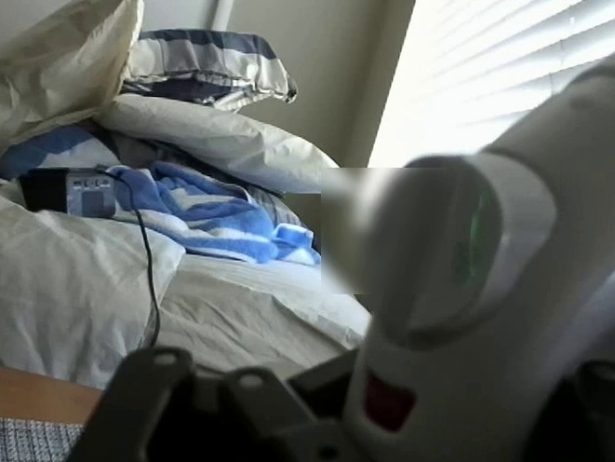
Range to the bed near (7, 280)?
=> That's 67.7 cm.
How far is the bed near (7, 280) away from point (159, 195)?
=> Roughly 44.8 cm in a straight line.
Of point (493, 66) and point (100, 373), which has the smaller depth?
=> Point (100, 373) is closest.
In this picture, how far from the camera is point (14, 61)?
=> Maybe 110.6 cm.
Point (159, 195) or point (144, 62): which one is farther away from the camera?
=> Looks like point (144, 62).
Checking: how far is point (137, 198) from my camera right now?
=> Its depth is about 106.8 cm.
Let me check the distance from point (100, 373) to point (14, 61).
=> Somewhere around 66.4 cm.
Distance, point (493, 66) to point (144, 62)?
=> I'd say 68.7 cm.
